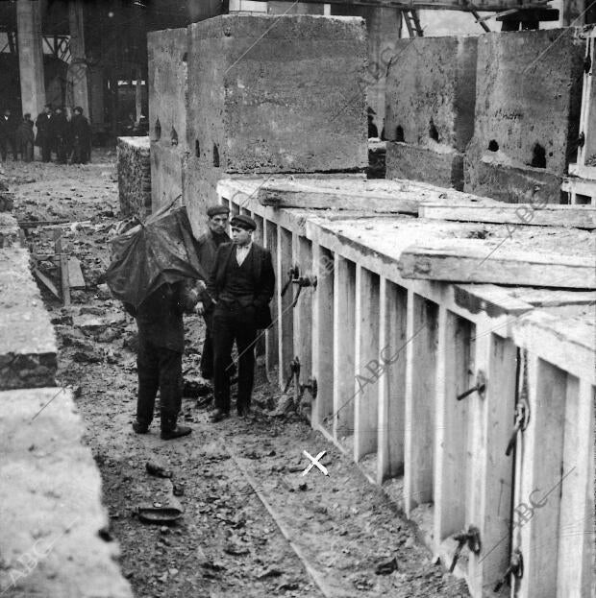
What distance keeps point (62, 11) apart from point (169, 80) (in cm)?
2159

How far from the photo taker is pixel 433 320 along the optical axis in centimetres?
481

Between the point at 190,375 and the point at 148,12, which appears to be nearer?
the point at 190,375

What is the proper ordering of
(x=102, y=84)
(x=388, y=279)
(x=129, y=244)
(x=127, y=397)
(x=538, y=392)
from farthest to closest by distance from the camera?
(x=102, y=84), (x=127, y=397), (x=129, y=244), (x=388, y=279), (x=538, y=392)

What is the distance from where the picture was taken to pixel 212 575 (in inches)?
187

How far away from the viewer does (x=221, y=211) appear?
7559 millimetres

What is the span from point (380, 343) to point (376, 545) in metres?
1.11

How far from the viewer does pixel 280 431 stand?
6.77 meters

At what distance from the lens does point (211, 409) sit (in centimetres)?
736

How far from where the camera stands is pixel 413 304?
480 centimetres

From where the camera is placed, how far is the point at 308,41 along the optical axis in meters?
8.61

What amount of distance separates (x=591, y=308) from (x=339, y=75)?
5313 millimetres

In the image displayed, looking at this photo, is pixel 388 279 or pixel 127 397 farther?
pixel 127 397

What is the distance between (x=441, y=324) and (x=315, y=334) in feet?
6.83

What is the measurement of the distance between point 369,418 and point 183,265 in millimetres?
1630

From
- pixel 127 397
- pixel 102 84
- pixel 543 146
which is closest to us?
pixel 127 397

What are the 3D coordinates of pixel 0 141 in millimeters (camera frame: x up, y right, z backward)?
(4574, -8632, -27297)

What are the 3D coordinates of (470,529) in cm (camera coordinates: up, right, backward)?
(-103, 77, -419)

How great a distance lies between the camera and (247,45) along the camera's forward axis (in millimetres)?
8602

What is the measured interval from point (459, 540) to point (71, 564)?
2030 mm

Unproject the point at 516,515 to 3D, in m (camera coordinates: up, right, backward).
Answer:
(-0.92, 0.93, -3.98)

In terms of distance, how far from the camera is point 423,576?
15.0 ft

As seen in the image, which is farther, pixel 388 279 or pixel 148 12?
pixel 148 12
